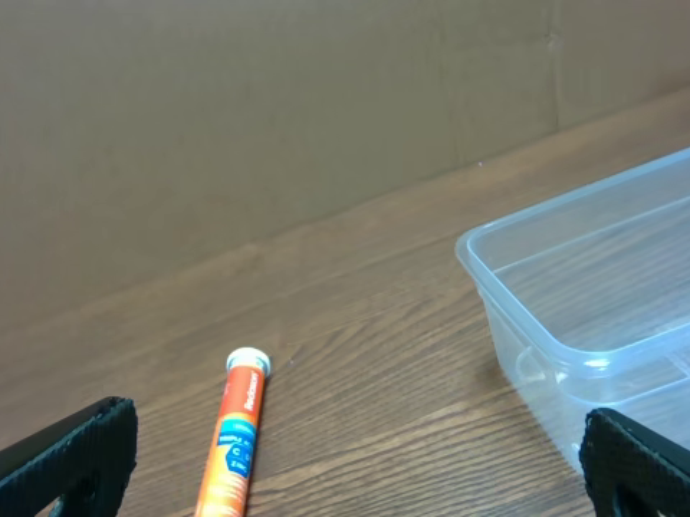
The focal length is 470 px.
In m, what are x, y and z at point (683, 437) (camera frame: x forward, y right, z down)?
(0.216, 0.162, 0.086)

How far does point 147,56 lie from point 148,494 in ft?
1.421

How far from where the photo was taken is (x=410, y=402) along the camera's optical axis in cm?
31.6

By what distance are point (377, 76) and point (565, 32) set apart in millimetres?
246

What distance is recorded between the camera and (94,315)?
582 millimetres

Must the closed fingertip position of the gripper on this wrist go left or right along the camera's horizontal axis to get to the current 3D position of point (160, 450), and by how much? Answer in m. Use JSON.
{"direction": "left", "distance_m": 0.140}

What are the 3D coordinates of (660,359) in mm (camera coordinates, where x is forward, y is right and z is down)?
(177, 123, 39)

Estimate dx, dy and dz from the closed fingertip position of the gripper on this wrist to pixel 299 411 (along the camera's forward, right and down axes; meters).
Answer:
(0.246, -0.035, 0.077)

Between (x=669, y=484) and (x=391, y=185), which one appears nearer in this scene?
(x=669, y=484)

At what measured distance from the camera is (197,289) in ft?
1.829

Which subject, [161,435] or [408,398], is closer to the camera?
[408,398]

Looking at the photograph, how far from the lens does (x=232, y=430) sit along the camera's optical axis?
30.5 centimetres

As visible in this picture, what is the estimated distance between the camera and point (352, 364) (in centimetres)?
36.5

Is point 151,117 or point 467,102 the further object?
point 467,102

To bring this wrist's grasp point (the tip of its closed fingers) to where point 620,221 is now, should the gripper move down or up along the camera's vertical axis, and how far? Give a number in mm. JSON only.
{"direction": "up", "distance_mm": 58}

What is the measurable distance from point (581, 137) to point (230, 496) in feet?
1.898

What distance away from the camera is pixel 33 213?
1.855 ft

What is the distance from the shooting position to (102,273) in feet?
2.013

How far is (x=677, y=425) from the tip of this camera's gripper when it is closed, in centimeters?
19.6

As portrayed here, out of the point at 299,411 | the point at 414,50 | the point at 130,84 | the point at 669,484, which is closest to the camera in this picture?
the point at 669,484

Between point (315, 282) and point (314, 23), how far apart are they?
28.9cm

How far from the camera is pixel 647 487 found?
7.3 cm

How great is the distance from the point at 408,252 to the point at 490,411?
0.223 meters

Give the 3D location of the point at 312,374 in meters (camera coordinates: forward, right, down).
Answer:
(0.370, -0.025, 0.091)

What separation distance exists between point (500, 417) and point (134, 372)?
341 mm

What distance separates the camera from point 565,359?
0.177 metres

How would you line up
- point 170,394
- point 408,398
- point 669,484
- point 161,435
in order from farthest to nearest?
point 170,394 > point 161,435 > point 408,398 > point 669,484
